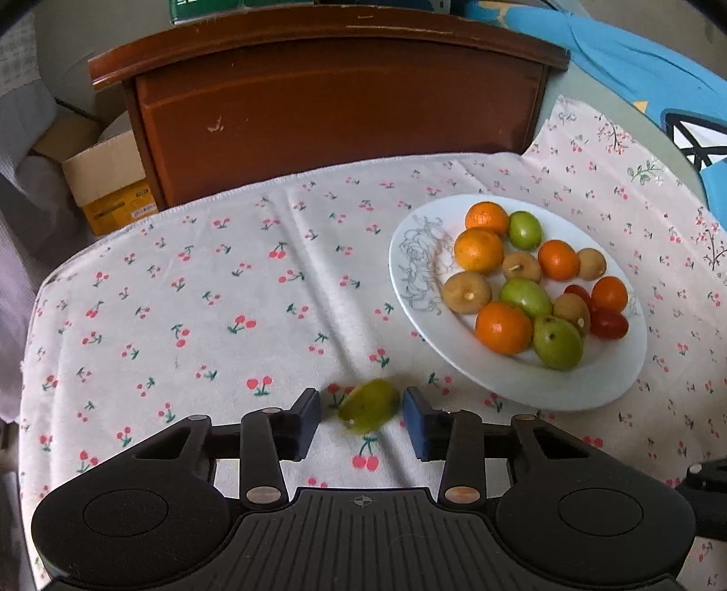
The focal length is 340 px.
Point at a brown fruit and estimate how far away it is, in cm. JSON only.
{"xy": [465, 292], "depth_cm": 18.7}
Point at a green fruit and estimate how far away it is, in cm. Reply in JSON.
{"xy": [556, 339], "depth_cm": 16.6}
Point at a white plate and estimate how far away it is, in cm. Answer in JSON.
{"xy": [420, 251], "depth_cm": 23.0}
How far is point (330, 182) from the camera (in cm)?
29.9
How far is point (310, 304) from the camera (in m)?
0.211
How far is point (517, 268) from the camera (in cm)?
20.4
